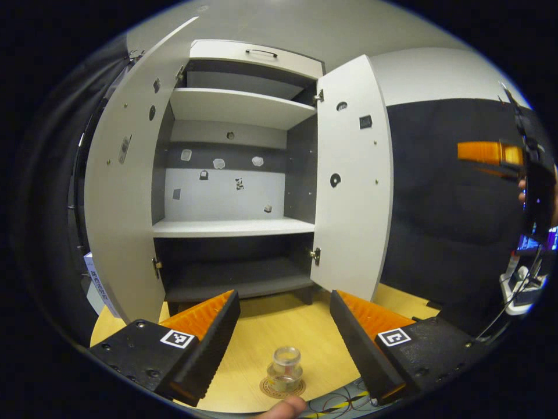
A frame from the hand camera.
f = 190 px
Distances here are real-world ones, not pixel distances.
* **pixel (153,326) ↔ pixel (324,94) distance:** 694 millimetres
* **camera range to pixel (439,188):** 924 millimetres
* **Euclidean pixel (171,231)–pixel (213,160):** 370 millimetres
* **Euclidean distance pixel (152,262) to pixel (439,188):** 1542 millimetres
* **sensor-to-pixel (198,282) distance:** 488 millimetres
* **pixel (152,262)-pixel (324,94) closer to camera:** pixel (152,262)
* **sensor-to-pixel (213,160) distance:** 648 millimetres
* **pixel (153,326) or pixel (171,231) in front:** pixel (153,326)
